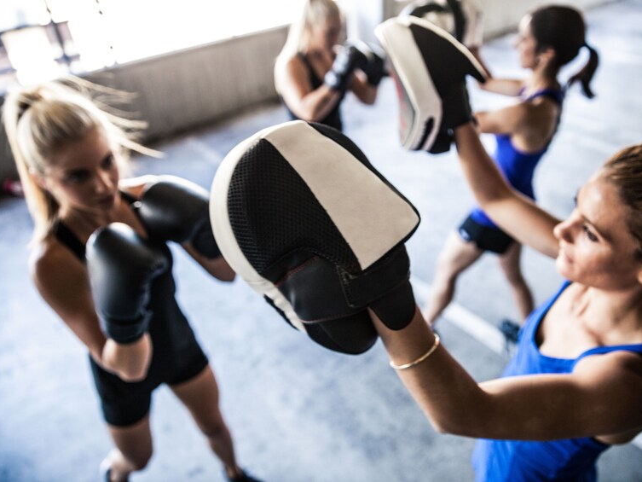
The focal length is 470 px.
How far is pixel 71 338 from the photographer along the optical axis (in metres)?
2.90

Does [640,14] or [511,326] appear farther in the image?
[640,14]

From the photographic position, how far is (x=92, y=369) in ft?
5.34

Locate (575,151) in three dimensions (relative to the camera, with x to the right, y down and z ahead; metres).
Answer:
(2.45, -0.86, 4.50)

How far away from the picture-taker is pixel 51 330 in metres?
2.97

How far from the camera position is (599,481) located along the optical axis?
6.41ft

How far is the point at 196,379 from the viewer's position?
5.71 ft

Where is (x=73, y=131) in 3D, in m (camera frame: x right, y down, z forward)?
(-0.73, -0.32, 1.41)

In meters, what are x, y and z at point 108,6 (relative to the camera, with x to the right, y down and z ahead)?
(-2.11, -2.33, 4.75)

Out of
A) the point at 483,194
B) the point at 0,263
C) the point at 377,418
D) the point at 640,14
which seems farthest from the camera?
the point at 640,14

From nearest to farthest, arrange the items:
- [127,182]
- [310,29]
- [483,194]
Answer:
[483,194]
[127,182]
[310,29]

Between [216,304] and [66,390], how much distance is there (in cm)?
95

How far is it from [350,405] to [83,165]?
5.39 feet

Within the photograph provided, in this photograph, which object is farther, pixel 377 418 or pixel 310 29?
pixel 310 29

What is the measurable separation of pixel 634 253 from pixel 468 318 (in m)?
1.92

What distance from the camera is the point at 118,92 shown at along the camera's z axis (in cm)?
485

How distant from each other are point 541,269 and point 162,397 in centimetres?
250

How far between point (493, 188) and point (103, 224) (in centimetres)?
123

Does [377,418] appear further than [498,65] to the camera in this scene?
No

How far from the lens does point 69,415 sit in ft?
7.93

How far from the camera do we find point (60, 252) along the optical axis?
143 cm

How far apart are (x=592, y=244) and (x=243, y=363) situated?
80.2 inches

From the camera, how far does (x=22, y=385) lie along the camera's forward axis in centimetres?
260
